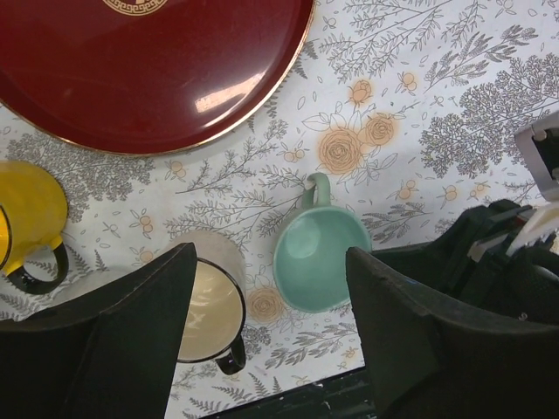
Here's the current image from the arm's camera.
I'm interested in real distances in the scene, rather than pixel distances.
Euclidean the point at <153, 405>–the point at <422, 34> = 0.341 meters
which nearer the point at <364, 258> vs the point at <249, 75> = the point at <364, 258>
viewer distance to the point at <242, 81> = 0.299 meters
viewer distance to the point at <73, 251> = 0.332 meters
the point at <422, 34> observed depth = 0.303 meters
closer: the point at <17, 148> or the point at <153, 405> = the point at <153, 405>
